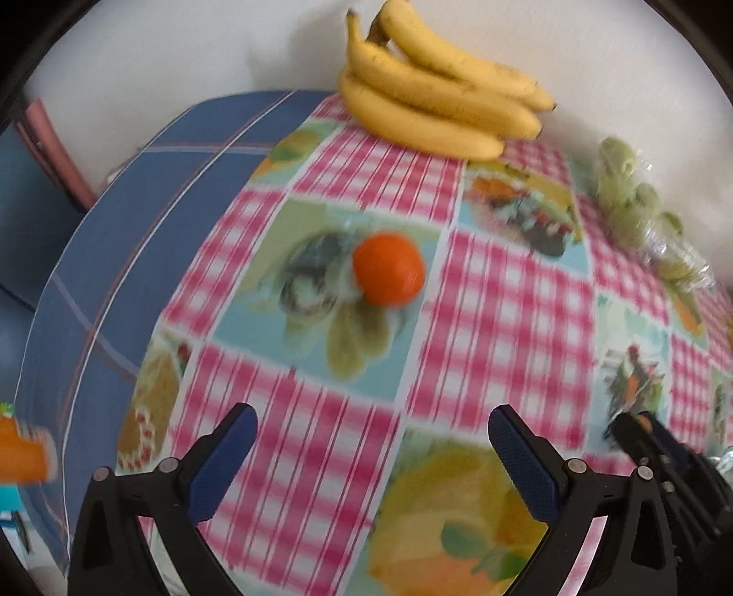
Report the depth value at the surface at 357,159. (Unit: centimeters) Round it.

21 cm

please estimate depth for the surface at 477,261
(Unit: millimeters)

170 mm

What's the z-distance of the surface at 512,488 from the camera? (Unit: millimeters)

121 mm

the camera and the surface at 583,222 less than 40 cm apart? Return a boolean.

True

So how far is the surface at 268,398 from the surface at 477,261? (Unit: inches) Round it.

6 in

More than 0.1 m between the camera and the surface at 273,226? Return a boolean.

True

